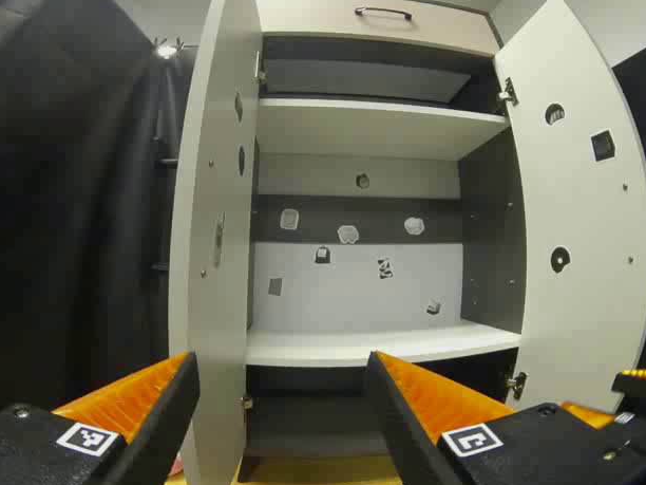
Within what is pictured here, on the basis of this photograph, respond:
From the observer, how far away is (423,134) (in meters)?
0.61

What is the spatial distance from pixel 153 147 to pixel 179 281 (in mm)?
885

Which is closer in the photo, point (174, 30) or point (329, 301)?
point (329, 301)

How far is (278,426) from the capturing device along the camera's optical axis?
515 millimetres

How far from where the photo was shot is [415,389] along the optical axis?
0.388ft

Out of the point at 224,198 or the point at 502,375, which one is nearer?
the point at 224,198

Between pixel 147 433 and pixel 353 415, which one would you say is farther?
pixel 353 415

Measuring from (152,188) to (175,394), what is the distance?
91.1 centimetres

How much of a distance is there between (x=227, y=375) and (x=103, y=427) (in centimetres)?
25.5

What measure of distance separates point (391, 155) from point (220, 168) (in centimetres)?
54.7

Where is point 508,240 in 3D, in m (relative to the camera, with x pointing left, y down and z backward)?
(-0.341, 0.005, -0.553)

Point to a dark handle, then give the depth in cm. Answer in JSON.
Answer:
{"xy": [382, 11], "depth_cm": 49.4}

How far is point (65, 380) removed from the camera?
21.51 inches

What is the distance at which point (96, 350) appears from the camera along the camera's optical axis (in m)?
0.68

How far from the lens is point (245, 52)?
0.34m

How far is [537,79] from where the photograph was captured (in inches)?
15.80

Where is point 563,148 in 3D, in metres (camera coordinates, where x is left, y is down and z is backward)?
(-0.355, -0.138, -0.380)

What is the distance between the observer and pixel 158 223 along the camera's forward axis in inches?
34.31

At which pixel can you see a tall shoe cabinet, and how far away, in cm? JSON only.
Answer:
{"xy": [381, 245], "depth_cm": 73.6}
